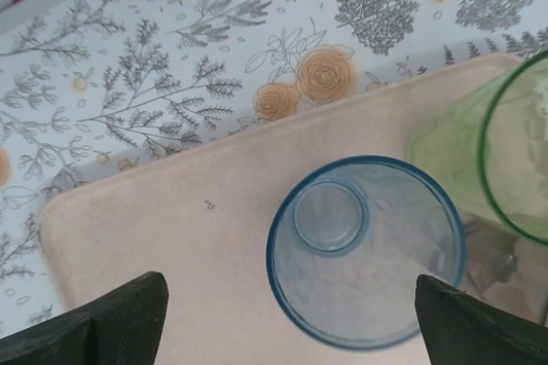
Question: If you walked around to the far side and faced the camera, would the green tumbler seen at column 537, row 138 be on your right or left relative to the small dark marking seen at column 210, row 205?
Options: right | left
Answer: left

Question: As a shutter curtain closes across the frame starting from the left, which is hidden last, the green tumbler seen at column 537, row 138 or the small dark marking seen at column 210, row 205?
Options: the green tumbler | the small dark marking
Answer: the green tumbler

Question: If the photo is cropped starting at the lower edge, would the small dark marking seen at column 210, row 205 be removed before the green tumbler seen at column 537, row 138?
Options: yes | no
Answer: yes

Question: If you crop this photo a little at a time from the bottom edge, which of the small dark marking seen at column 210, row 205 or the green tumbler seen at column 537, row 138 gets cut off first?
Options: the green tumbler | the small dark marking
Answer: the small dark marking

